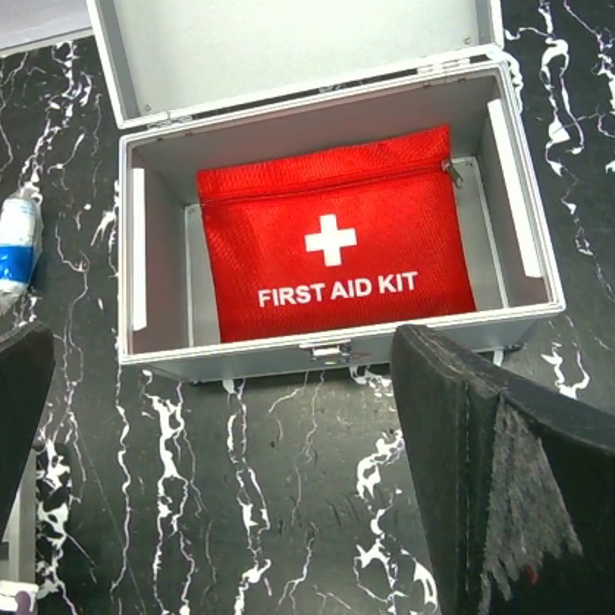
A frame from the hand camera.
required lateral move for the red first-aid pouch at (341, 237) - right
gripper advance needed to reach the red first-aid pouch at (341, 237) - 19.6 cm
